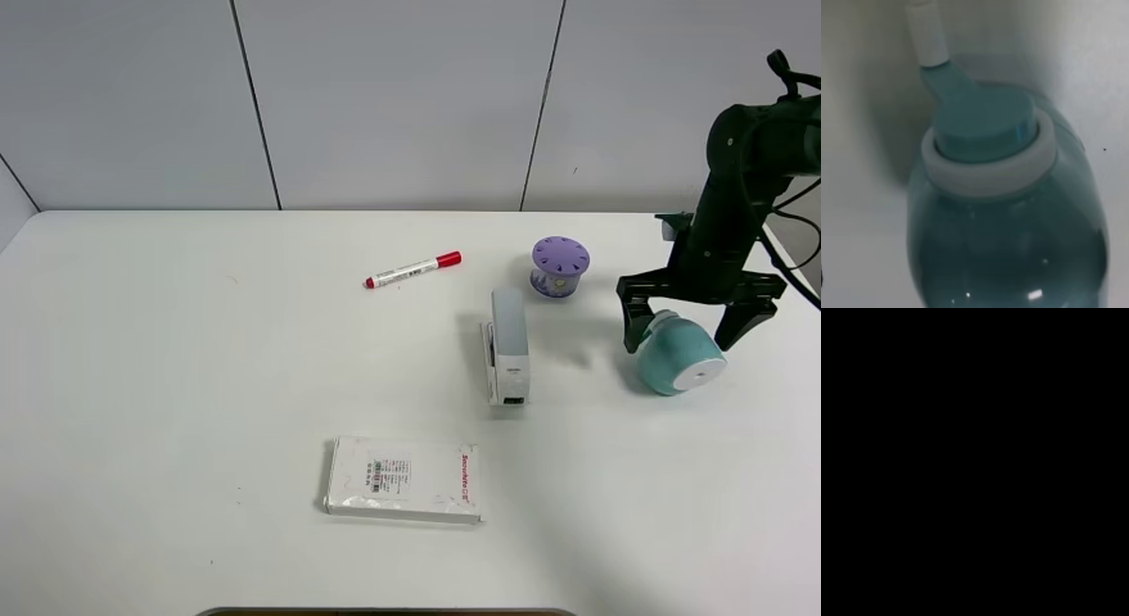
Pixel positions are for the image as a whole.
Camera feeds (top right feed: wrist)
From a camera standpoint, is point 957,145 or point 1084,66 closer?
point 957,145

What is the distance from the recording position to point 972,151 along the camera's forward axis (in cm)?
8.8

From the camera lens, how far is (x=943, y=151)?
3.70 inches

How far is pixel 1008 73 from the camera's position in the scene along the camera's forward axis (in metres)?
0.14

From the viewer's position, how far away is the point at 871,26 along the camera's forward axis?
0.443 ft

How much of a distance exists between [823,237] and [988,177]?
0.437 ft

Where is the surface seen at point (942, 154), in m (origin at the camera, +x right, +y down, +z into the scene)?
(-0.008, 0.000, 0.094)

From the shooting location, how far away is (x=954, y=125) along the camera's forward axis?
3.60 inches

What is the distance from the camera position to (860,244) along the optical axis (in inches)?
7.62

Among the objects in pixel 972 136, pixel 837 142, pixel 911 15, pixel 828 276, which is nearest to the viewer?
pixel 972 136

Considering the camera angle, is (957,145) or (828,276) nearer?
(957,145)

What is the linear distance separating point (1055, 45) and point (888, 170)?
0.282 ft

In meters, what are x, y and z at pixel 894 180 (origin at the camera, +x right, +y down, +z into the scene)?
(-0.036, 0.012, 0.172)

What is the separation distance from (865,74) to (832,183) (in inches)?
2.19

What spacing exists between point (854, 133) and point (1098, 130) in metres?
0.10

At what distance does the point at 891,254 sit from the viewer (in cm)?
19.8

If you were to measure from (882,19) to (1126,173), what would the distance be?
0.12 metres

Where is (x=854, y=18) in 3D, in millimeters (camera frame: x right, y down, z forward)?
(-41, -46, 134)

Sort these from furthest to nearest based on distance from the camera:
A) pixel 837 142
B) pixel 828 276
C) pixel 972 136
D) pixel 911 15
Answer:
pixel 828 276 → pixel 837 142 → pixel 911 15 → pixel 972 136

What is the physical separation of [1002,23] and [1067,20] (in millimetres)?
22

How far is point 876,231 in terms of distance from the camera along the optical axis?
189mm

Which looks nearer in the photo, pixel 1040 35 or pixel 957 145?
pixel 957 145

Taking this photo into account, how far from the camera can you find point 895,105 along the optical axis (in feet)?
0.50
